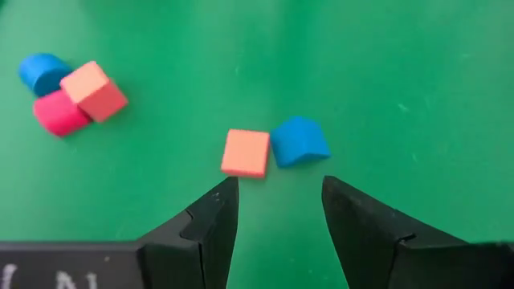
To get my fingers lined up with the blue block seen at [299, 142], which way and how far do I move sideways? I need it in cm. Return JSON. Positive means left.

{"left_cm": -1.7}

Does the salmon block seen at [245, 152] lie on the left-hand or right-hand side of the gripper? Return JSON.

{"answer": "left"}

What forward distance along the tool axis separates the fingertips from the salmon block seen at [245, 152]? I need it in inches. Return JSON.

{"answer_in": 2.8}

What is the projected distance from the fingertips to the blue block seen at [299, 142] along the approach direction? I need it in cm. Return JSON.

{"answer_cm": 7.2}

